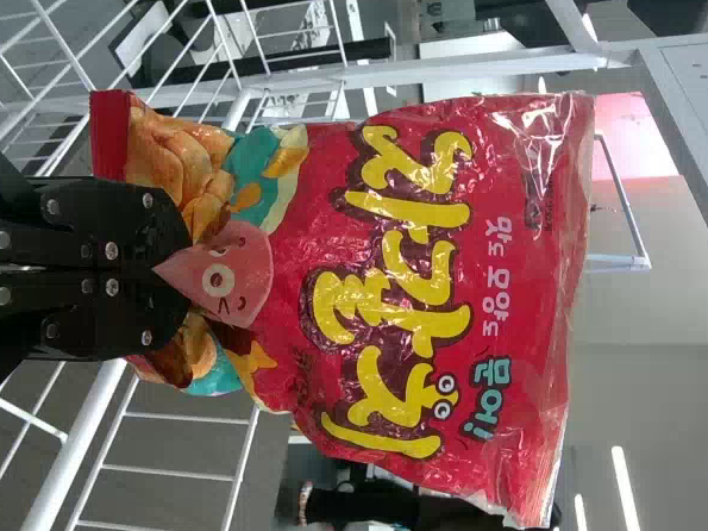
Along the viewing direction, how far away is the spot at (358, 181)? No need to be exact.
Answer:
16 cm.
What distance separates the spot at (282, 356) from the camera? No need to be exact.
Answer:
17 cm.
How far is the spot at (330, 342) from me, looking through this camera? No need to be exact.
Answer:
16 cm.
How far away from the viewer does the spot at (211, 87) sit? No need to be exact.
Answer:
46 cm.
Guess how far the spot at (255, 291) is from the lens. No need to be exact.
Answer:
16 cm.
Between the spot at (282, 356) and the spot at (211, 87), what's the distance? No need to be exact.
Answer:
38 cm.
